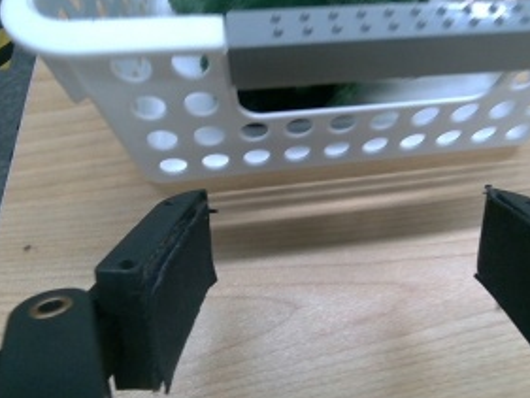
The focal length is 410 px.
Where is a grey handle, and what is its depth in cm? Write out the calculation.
Pixel: (346, 44)
Edges: (395, 4), (400, 75)
Apparent size = √((400 - 395)² + (75 - 4)²) = 71 px
Physical size ≈ 1.6 cm
Distance from the camera = focal length · physical size / apparent size = 410 · 1.6 / 71 = 9.2 cm
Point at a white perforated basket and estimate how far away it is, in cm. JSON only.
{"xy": [398, 123], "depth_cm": 13.8}
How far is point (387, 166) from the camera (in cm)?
16.5
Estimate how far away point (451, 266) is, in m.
0.14
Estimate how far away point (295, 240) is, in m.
0.15
